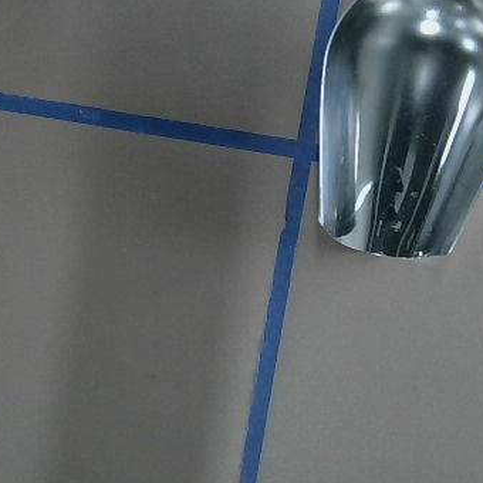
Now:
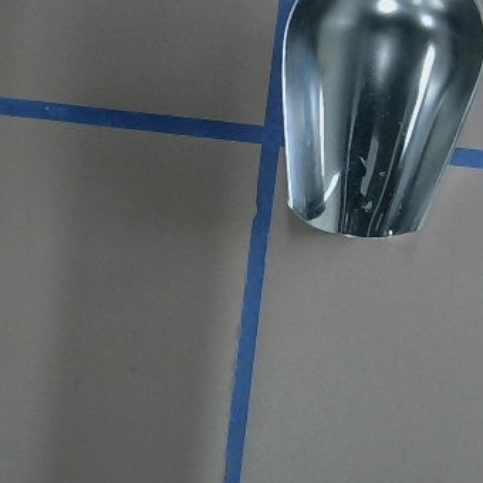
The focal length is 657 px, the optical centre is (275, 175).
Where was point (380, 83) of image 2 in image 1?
[417, 103]
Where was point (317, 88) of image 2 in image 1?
[354, 106]
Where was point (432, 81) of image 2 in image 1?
[471, 105]
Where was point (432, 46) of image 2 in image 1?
[472, 69]
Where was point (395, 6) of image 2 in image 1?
[438, 28]
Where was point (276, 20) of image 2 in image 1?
[314, 35]
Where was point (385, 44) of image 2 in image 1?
[425, 65]
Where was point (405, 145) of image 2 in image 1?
[440, 167]
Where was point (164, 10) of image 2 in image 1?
[202, 19]
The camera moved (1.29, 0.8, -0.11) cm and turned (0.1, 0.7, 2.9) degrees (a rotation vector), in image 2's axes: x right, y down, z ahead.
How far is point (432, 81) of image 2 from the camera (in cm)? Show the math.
Same point in image 1: (471, 105)
Lens distortion: small
Corrected for the turn = (471, 105) rotated by (-0.1, -0.7, -2.9) degrees = (459, 97)
Disparity in x = 459 − 432 = 27 px
Pixels from centre = 459 − 275 = 184 px
Depth = (focal length × move right − pixels from centre × move ahead) ÷ disparity = (657 × 1.29 − 184 × (-0.11)) ÷ 27 = (847.53 − (-20.24)) ÷ 27 = 867.77 ÷ 27 = 32.1 cm
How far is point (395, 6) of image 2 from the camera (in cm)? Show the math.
Same point in image 1: (438, 28)
Lens distortion: small
Corrected for the turn = (438, 28) rotated by (-0.1, -0.7, -2.9) degrees = (422, 22)
Disparity in x = 422 − 395 = 27 px
Pixels from centre = 422 − 275 = 147 px
Depth = (focal length × move right − pixels from centre × move ahead) ÷ disparity = (657 × 1.29 − 147 × (-0.11)) ÷ 27 = (847.53 − (-16.17)) ÷ 27 = 863.7 ÷ 27 = 32.0 cm
